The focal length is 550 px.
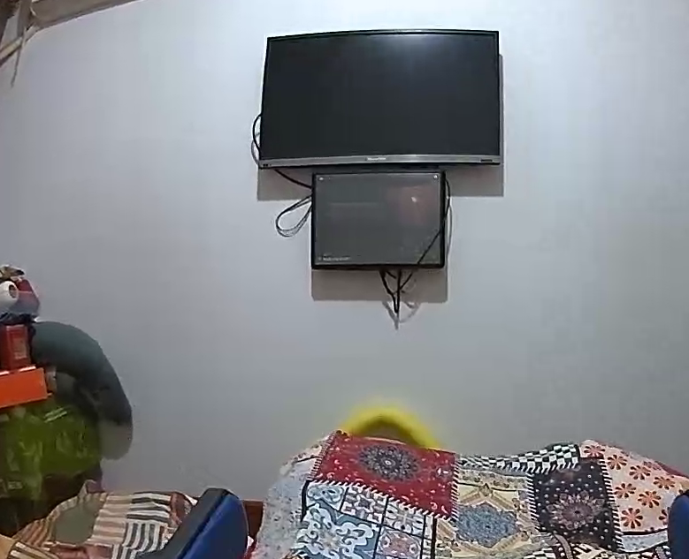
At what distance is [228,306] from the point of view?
1.717 m

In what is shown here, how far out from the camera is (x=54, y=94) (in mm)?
1816

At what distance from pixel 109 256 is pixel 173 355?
16.39 inches

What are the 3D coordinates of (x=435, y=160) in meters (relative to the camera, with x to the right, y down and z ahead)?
(0.255, -0.350, 1.546)

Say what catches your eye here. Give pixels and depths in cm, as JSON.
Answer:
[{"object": "smaller dark screen", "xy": [379, 221], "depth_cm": 156.9}, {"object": "black flat television", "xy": [382, 99], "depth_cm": 156.6}]

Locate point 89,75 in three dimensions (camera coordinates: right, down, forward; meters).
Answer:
(-0.985, -0.775, 1.792)

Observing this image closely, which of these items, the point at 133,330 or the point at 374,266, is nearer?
the point at 374,266

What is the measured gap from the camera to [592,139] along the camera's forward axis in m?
1.543

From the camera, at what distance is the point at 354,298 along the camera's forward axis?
1661mm

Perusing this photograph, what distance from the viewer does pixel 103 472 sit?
71.15 inches

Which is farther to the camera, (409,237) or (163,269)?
(163,269)

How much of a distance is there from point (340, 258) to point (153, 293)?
0.661 metres

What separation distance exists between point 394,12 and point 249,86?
517 mm

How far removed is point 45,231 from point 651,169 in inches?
83.09

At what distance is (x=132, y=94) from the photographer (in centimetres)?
176.1

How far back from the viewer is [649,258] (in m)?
1.523

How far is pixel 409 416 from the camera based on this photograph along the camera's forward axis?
1648 millimetres
